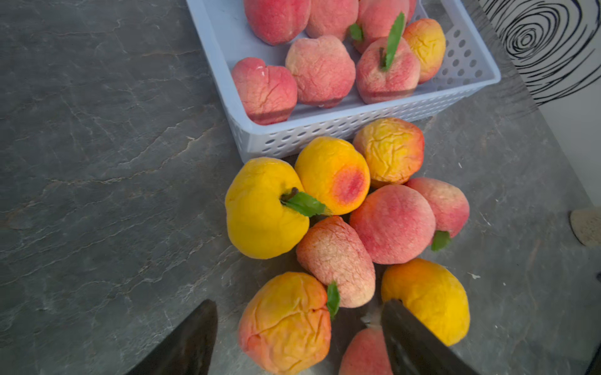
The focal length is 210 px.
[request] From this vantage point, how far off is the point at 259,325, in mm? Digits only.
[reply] 141
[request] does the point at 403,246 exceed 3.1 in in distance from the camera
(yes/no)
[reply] Yes.
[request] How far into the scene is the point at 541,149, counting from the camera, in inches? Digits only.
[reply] 16.6
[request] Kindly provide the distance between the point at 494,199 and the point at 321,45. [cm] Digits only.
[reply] 34.6
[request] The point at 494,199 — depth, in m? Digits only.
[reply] 0.331
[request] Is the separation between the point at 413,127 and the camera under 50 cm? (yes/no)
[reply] Yes.
